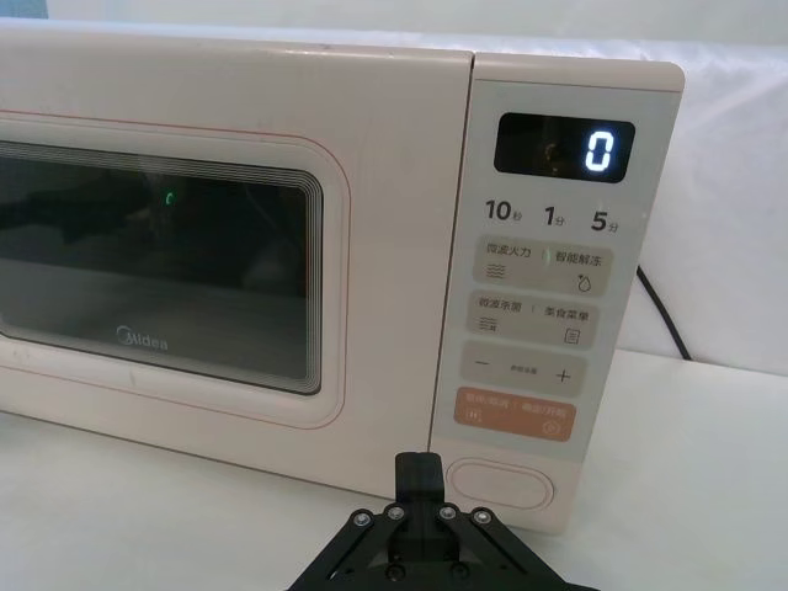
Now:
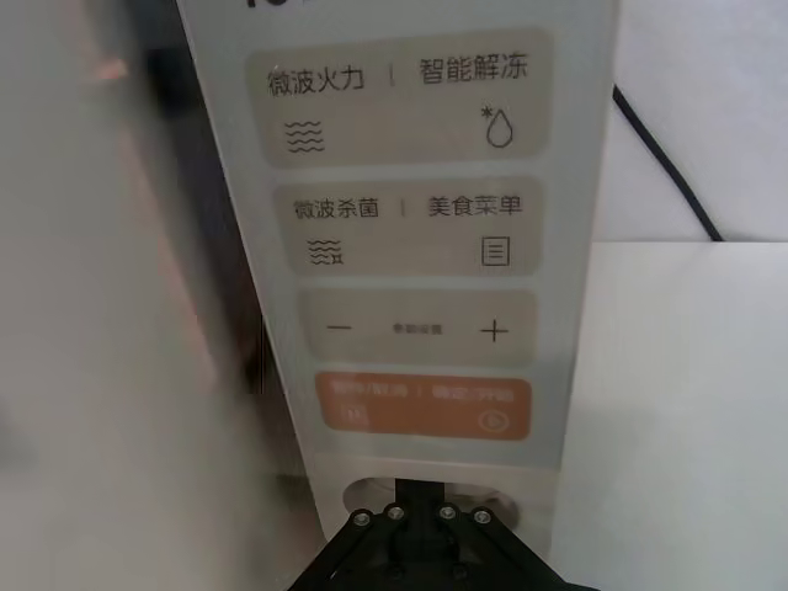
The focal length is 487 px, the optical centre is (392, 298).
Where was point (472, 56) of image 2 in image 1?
[579, 254]
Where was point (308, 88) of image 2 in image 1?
[504, 252]
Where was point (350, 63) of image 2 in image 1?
[526, 246]
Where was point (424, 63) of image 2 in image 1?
[558, 252]
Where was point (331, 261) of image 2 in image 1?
[489, 328]
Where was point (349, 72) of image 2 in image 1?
[524, 249]
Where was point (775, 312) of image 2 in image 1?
[722, 414]
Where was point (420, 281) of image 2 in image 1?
[531, 345]
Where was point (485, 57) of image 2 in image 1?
[584, 255]
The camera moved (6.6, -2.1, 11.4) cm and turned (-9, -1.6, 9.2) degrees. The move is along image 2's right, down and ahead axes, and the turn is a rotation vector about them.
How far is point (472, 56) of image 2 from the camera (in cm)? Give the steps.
Match in image 1: (579, 254)
Lens distortion: small
Corrected for the turn = (579, 254) rotated by (9, 1.6, -9.2) degrees = (585, 142)
Disparity in x = 585 - 472 = 113 px
Pixels from centre = 585 - 392 = 193 px
Depth = (focal length × move right - pixels from centre × move ahead) / disparity = (487 × 6.6 - 193 × 11.4) / 113 = (3214.2 - 2200.2) / 113 = 1014 / 113 = 9.0 cm
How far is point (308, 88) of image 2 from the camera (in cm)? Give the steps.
Match in image 1: (504, 252)
Lens distortion: small
Corrected for the turn = (504, 252) rotated by (9, 1.6, -9.2) degrees = (507, 153)
Disparity in x = 507 - 308 = 199 px
Pixels from centre = 507 - 392 = 115 px
Depth = (focal length × move right - pixels from centre × move ahead) / disparity = (487 × 6.6 - 115 × 11.4) / 199 = (3214.2 - 1311) / 199 = 1903.2 / 199 = 9.6 cm
